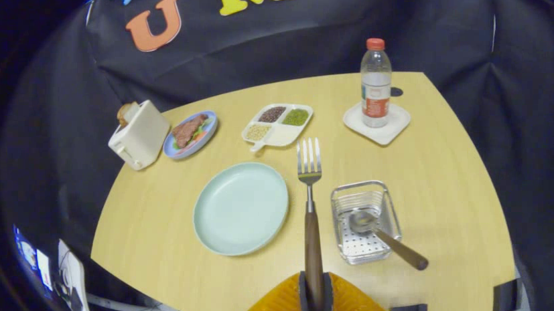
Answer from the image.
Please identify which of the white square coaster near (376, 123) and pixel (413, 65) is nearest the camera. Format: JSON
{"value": "white square coaster near (376, 123)"}

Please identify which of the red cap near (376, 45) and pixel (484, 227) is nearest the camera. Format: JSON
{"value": "pixel (484, 227)"}

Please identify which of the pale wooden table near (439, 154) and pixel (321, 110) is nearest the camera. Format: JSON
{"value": "pale wooden table near (439, 154)"}

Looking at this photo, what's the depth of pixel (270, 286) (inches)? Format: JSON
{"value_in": 10.8}

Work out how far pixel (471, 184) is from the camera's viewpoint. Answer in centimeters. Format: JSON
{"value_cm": 26.8}

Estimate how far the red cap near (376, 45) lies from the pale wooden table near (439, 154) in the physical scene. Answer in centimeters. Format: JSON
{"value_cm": 27.4}

